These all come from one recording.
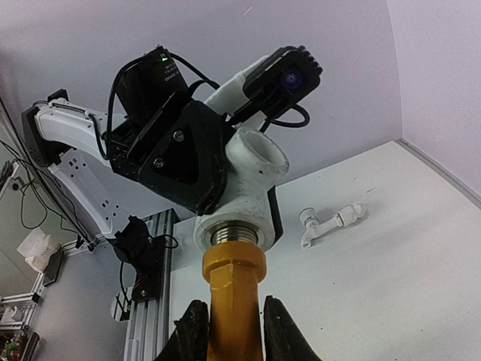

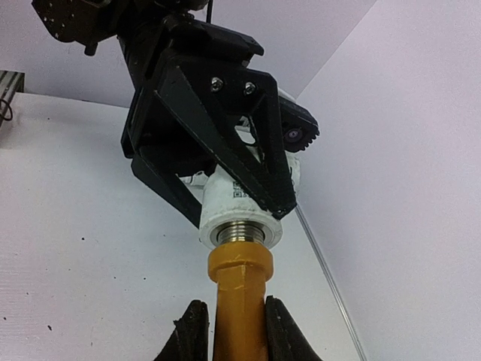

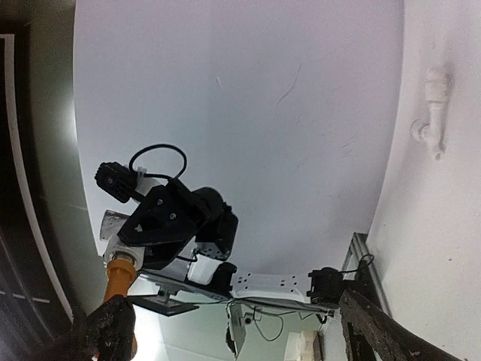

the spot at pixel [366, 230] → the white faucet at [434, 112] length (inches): 17.1
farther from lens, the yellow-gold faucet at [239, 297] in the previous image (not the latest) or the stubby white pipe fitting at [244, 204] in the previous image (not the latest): stubby white pipe fitting
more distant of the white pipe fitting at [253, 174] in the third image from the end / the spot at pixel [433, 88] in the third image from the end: spot at pixel [433, 88] in the third image from the end
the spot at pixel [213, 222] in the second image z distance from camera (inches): 4.3
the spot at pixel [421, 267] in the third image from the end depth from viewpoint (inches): 14.3
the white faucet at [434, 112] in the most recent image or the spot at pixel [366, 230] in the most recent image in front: white faucet at [434, 112] in the most recent image
